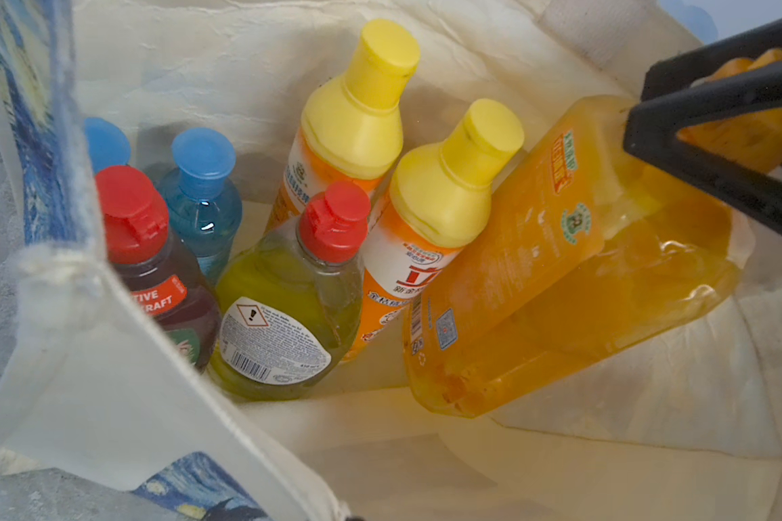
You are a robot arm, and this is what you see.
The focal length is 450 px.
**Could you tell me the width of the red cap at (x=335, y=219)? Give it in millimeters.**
Around 29 mm

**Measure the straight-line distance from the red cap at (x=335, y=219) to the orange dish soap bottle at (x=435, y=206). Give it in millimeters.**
Around 54 mm

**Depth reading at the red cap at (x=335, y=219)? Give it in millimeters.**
Around 194 mm

